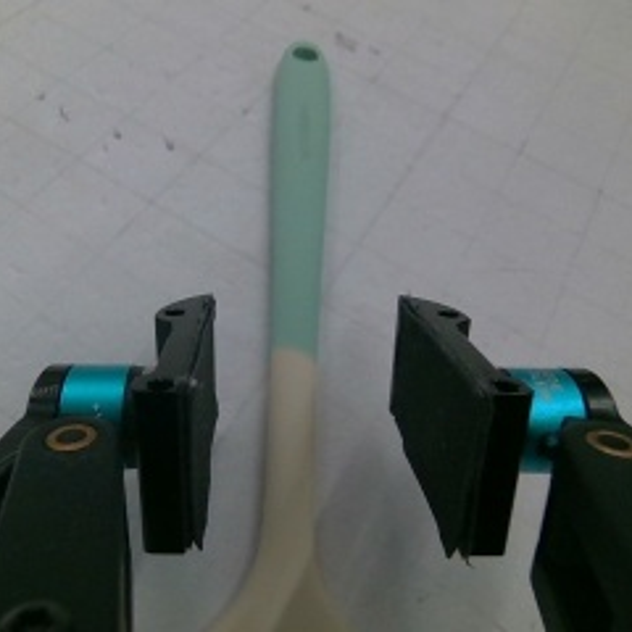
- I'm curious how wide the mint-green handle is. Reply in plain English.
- The mint-green handle has a width of 0.014 m.
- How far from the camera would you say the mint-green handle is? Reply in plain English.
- Relative to the camera, the mint-green handle sits at a depth of 0.162 m.
